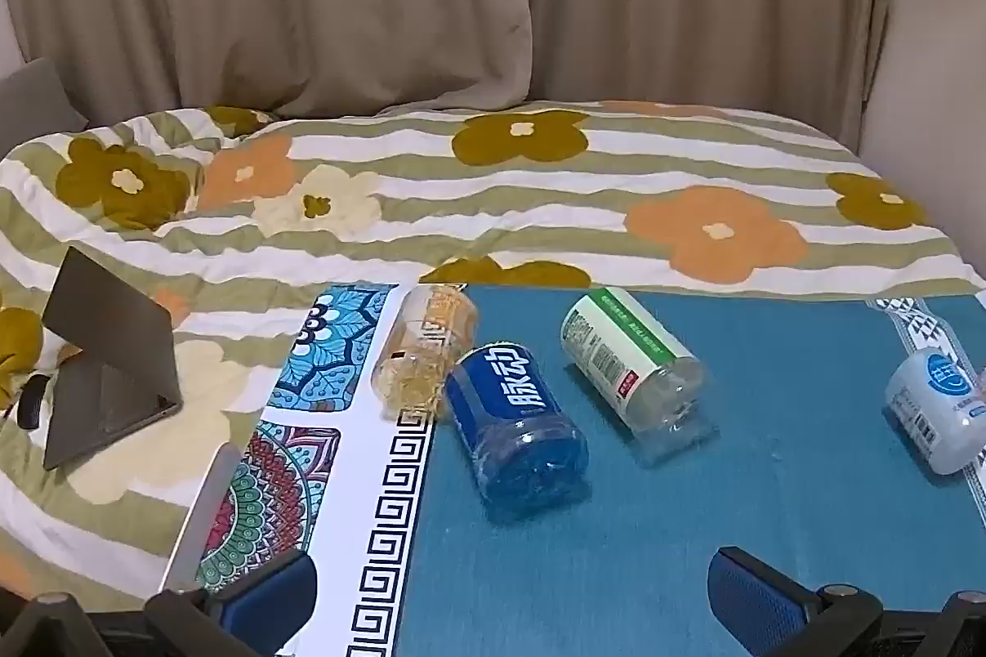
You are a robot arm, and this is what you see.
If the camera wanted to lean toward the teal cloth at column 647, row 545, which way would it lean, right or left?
Right
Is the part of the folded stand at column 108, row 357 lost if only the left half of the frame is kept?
No
